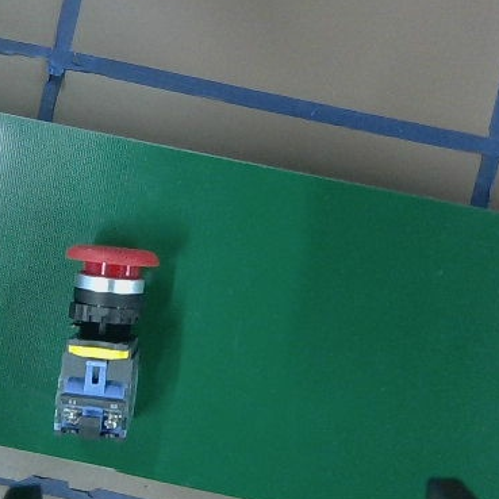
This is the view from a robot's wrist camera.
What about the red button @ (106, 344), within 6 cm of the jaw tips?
no
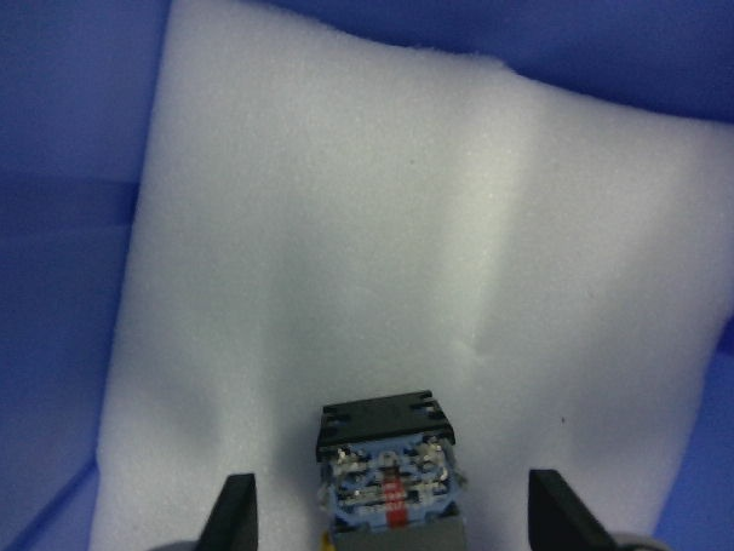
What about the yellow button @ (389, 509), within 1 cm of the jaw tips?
no
